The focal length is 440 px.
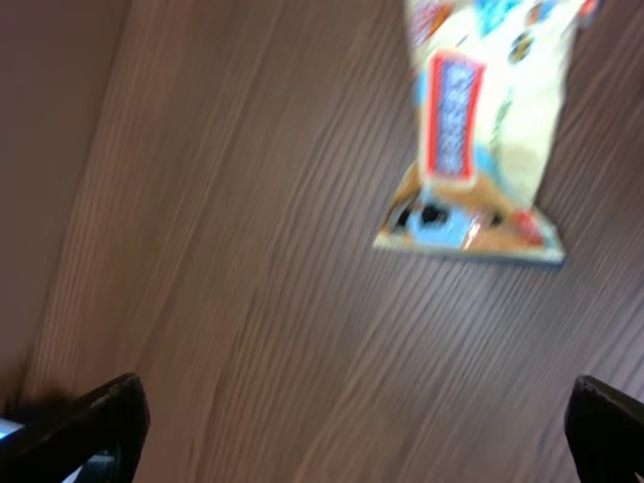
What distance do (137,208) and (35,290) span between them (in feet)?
0.60

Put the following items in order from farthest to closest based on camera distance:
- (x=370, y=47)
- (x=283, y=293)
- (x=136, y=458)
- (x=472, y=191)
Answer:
(x=283, y=293)
(x=370, y=47)
(x=472, y=191)
(x=136, y=458)

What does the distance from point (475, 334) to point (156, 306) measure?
0.34m

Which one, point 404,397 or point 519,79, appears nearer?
point 519,79

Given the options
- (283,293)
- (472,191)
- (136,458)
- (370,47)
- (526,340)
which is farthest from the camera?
(283,293)

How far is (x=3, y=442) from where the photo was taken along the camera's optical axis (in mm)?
68

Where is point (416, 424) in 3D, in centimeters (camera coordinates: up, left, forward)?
(-16.4, -8.5, 38.4)

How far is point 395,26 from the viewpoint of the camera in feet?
1.17

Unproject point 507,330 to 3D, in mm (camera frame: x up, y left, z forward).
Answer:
(-73, -152, 344)

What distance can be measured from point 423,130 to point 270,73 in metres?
0.18

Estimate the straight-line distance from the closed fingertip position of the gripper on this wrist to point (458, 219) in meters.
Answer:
0.24

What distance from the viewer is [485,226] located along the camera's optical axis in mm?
306

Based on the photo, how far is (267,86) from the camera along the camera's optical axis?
16.12 inches

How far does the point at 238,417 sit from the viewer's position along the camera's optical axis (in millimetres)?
463

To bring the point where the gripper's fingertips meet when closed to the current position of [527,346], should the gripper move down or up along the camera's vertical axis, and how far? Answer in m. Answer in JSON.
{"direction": "down", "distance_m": 0.051}

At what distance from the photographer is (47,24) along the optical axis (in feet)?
1.35

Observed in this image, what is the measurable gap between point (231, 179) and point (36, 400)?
417mm

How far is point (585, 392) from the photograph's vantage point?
84 mm

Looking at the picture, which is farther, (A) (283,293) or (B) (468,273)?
(A) (283,293)

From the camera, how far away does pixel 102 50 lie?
46.5 centimetres

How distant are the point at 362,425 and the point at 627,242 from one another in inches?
10.78

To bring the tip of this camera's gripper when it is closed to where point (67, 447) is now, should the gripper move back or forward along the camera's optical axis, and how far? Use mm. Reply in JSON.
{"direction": "back", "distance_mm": 21}

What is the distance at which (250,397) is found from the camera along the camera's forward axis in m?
0.46

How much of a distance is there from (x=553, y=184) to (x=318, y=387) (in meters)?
0.28

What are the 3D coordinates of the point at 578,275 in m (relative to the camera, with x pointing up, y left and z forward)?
(-0.026, -0.197, 0.319)

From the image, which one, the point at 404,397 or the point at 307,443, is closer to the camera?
the point at 404,397

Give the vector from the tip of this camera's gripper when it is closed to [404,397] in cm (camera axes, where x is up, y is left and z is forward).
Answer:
(-10.6, -6.8, 29.1)
